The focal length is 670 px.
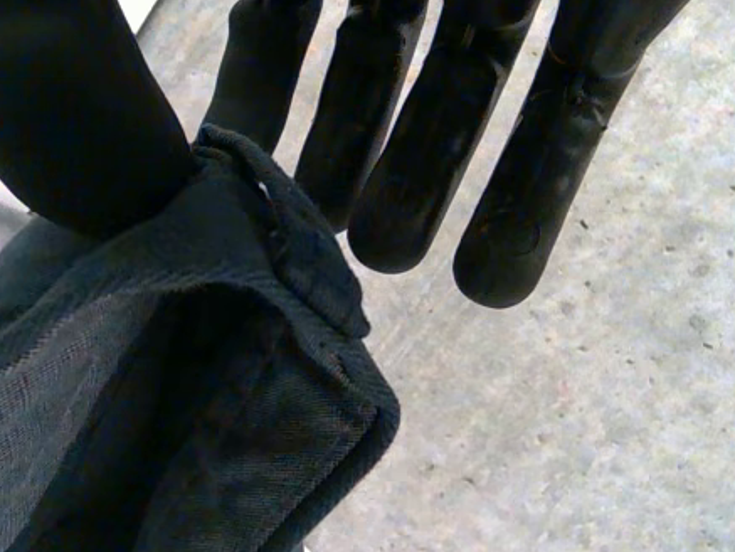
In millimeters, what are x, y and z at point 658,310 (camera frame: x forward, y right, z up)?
(611, 253, -31)

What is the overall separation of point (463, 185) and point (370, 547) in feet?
1.244

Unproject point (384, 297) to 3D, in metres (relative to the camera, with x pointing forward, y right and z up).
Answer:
(0.709, 0.016, -0.022)

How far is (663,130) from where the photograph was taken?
63.8 centimetres

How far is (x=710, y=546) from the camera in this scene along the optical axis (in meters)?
0.565

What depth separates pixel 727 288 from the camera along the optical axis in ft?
1.952

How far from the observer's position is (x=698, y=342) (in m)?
0.595

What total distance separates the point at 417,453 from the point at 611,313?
225 mm

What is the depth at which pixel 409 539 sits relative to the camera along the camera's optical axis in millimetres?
653

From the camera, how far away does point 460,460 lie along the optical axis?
65.0 centimetres

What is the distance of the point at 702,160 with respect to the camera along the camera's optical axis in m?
0.621

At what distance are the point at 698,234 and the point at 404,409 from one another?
31.1cm

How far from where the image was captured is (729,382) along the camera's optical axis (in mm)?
581

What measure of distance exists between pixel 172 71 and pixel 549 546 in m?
0.726
